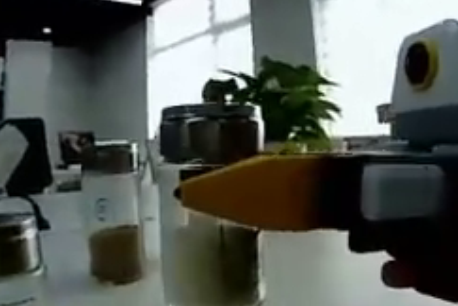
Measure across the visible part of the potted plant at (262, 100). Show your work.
True span ~ 36.4 cm
Endpoints: (204, 89), (332, 115)
Apparent span = sqrt((332 - 204)**2 + (115 - 89)**2) = 131 px
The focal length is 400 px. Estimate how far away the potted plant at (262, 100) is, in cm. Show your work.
Depth = focal length * true span / apparent span = 400 * 36.4 / 131 = 111.1 cm
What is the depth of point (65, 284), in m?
0.326
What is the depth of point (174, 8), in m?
4.093
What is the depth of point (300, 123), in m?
1.030
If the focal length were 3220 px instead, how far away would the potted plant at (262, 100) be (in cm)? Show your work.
Depth = focal length * true span / apparent span = 3220 * 36.4 / 131 = 894.7 cm
